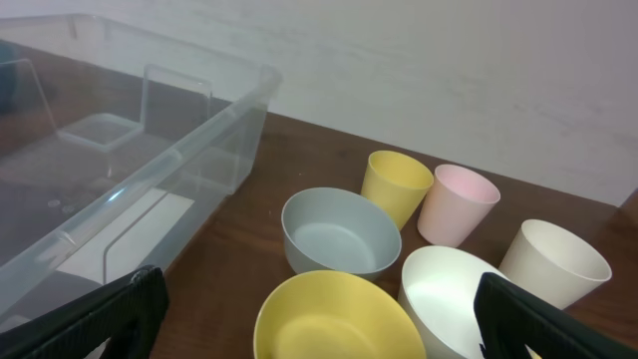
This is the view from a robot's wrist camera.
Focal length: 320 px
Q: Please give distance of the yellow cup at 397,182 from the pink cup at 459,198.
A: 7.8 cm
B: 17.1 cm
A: A: 7.8 cm
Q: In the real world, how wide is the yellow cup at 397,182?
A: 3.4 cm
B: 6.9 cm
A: B: 6.9 cm
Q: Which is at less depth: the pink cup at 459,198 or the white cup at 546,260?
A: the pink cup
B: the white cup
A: B: the white cup
